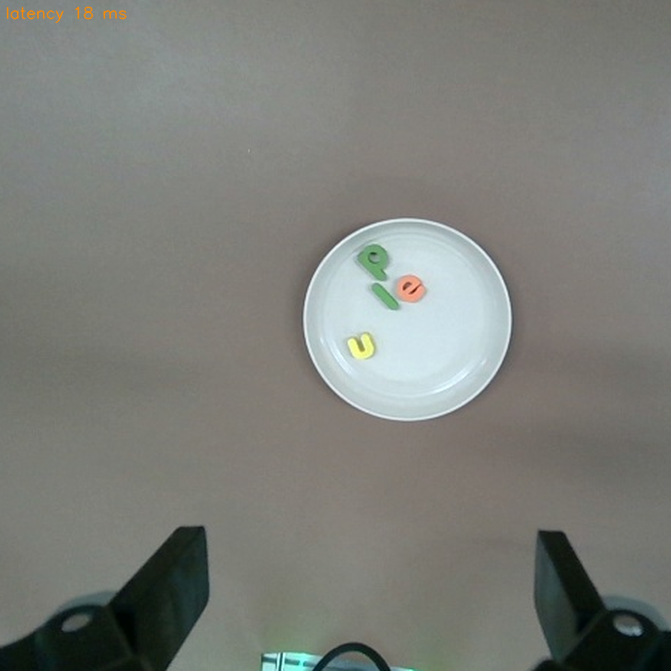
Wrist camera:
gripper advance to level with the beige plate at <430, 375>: 40.2 centimetres
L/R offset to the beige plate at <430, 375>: 3.2 centimetres right
